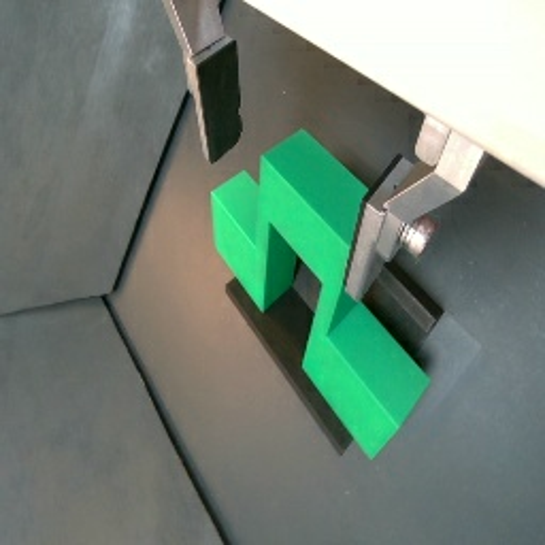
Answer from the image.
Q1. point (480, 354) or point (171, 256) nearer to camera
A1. Point (480, 354).

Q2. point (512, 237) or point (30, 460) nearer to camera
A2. Point (512, 237).

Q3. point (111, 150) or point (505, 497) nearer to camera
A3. Point (505, 497).

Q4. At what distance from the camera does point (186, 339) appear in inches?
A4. 13.0 inches.

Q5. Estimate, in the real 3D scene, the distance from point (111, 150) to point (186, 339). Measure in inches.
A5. 6.4 inches.

